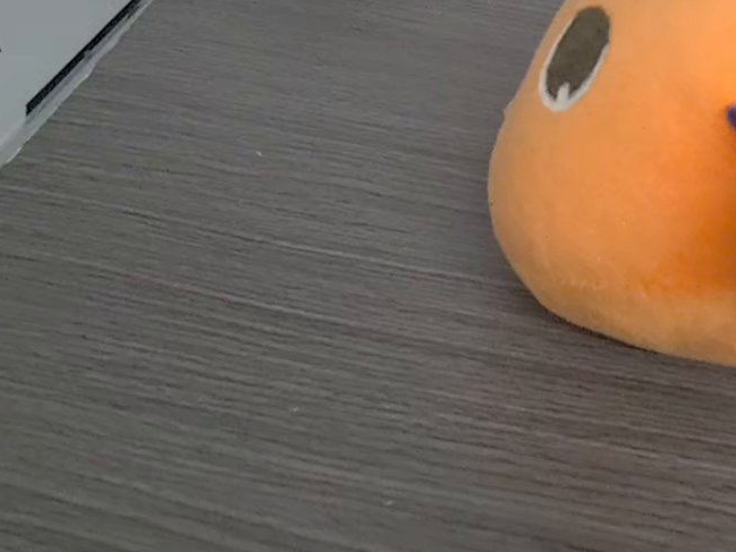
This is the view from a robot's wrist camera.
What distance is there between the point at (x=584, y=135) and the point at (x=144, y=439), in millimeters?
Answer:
about 132 millimeters
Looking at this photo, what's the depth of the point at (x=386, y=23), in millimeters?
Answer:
about 344 millimeters
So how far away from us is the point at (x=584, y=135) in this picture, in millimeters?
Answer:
about 167 millimeters
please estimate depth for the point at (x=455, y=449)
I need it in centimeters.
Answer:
about 19.6 centimeters
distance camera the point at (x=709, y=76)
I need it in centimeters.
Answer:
about 14.4 centimeters
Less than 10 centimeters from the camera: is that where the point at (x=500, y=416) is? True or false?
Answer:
false
